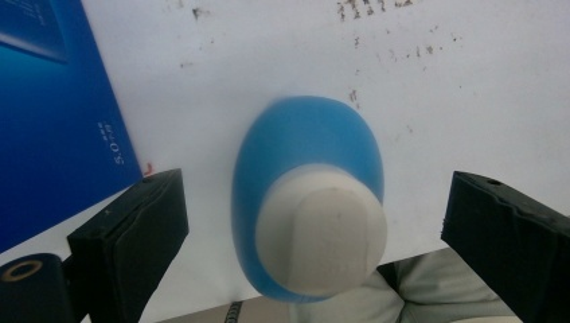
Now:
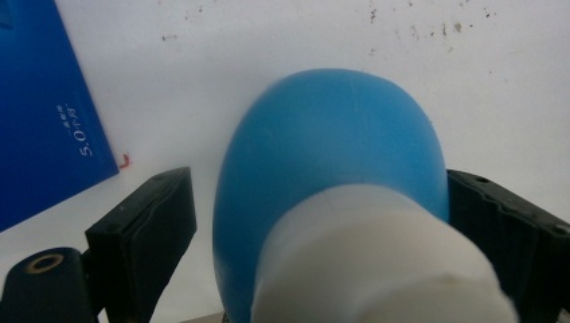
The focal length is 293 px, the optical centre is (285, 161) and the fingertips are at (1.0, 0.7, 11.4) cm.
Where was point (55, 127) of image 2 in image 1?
[95, 140]
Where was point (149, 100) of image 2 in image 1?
[170, 116]
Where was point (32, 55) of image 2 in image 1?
[81, 84]
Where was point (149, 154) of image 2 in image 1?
[169, 162]
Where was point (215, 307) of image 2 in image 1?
[224, 299]
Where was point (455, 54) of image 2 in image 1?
[428, 72]
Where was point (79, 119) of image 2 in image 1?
[114, 133]
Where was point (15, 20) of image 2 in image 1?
[70, 57]
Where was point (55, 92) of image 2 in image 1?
[96, 112]
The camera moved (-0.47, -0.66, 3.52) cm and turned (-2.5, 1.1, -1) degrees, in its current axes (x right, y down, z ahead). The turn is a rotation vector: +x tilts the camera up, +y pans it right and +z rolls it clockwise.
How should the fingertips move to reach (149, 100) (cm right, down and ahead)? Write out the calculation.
Same point in image 1: (170, 116)
Lens distortion: small
Corrected for the turn = (170, 116) rotated by (2.5, -1.1, 1) degrees = (163, 100)
Disparity in x = 163 - 149 = 14 px
Pixels from centre = 163 - 285 = -122 px
Depth = (focal length * move right - pixels from centre * move ahead) / disparity = (293 * (-0.47) - (-122) * 3.52) / 14 = (-137.71 - (-429.44)) / 14 = 291.73 / 14 = 20.8 cm
Right of the camera = (x - centre x) * depth / focal length = (149 - 285) * 20.8 / 293 = -9.7 cm
Down from the camera = (y - centre y) * depth / focal length = (100 - 161) * 20.8 / 293 = -4.3 cm
Offset = (right, down, depth) - fingertips = (-9.7, -4.3, 20.8) - (1.0, 0.7, 11.4) = (-10.7, -5.0, 9.4) cm
Between the fingers? no
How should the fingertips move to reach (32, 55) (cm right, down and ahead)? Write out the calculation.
Same point in image 1: (81, 84)
Lens distortion: small
Corrected for the turn = (81, 84) rotated by (2.5, -1.1, 1) degrees = (71, 65)
Disparity in x = 71 - 32 = 39 px
Pixels from centre = 71 - 285 = -214 px
Depth = (focal length * move right - pixels from centre * move ahead) / disparity = (293 * (-0.47) - (-214) * 3.52) / 39 = (-137.71 - (-753.28)) / 39 = 615.57 / 39 = 15.8 cm
Right of the camera: about -13.8 cm
Down from the camera: about -5.8 cm
Offset = (right, down, depth) - fingertips = (-13.8, -5.8, 15.8) - (1.0, 0.7, 11.4) = (-14.8, -6.5, 4.4) cm
Between the fingers? no
